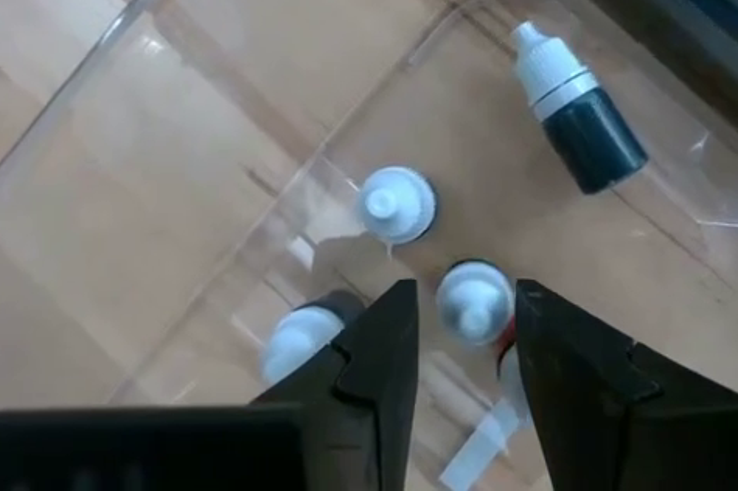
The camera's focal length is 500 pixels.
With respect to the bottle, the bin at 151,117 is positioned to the left in the frame.
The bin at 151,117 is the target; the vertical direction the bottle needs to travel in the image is up.
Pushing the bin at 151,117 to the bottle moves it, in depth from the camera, closer
